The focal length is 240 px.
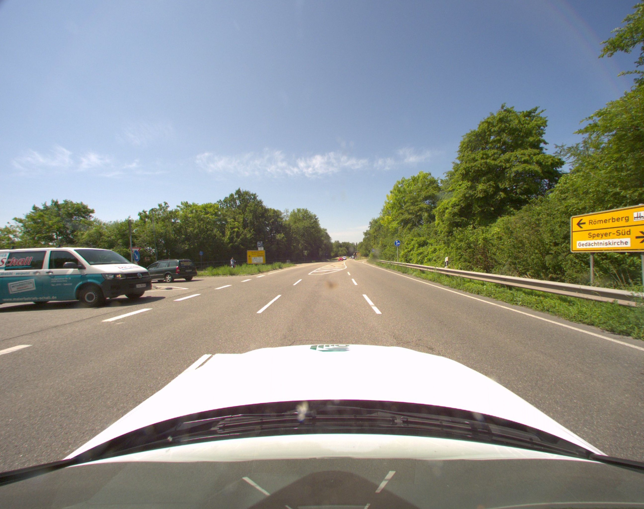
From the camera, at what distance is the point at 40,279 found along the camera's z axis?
7.38 m

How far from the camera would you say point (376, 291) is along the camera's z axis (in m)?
9.62

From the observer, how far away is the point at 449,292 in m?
9.22

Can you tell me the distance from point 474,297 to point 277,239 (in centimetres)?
4883

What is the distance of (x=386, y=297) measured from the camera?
324 inches

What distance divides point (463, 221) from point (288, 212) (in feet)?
172

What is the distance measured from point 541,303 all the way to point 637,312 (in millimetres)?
2003

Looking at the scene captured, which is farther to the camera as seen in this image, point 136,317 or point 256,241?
point 256,241

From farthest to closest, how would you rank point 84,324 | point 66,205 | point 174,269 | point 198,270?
point 66,205 > point 198,270 > point 174,269 > point 84,324

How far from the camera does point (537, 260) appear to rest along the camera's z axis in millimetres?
8855

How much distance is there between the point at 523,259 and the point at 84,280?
15322 millimetres

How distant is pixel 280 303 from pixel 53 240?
4373cm

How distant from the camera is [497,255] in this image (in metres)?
11.8

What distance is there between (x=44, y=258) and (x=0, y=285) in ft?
4.70

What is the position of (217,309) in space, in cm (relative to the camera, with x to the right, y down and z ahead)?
(-303, 156, 671)

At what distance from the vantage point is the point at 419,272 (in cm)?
1579

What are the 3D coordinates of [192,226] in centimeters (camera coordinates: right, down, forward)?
(-2297, -449, 4120)

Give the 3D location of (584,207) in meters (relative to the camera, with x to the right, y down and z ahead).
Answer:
(8.49, -1.46, 7.92)

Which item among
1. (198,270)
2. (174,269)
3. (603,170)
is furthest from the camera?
(198,270)

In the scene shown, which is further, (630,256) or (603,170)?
(603,170)

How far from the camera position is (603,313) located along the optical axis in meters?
4.57

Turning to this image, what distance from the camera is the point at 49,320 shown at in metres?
5.93
